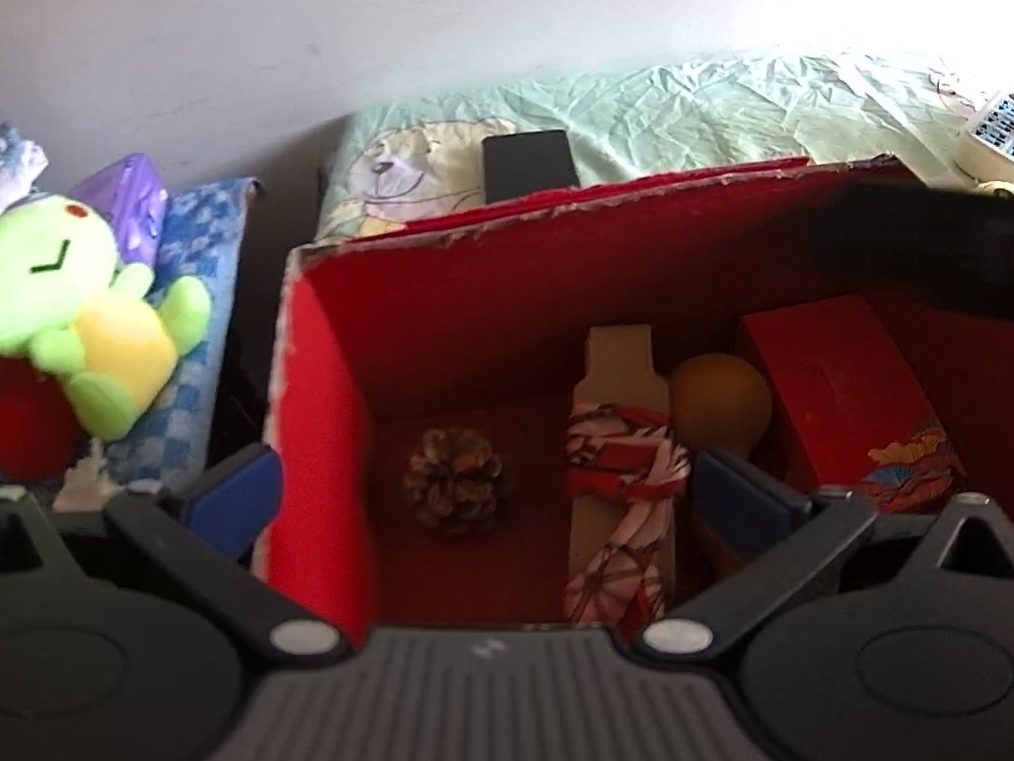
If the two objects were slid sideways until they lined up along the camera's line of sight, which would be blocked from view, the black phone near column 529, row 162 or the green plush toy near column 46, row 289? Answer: The black phone
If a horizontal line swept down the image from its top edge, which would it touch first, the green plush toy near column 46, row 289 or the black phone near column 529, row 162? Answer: The black phone
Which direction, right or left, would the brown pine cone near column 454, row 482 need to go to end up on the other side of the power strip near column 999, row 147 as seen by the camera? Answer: Right
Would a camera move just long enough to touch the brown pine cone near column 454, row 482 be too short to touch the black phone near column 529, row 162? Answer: Yes
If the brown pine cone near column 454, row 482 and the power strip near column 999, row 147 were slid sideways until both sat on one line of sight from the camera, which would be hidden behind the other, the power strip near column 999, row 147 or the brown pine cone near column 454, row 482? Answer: The power strip
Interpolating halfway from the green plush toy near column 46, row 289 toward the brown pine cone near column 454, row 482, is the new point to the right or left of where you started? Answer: Right
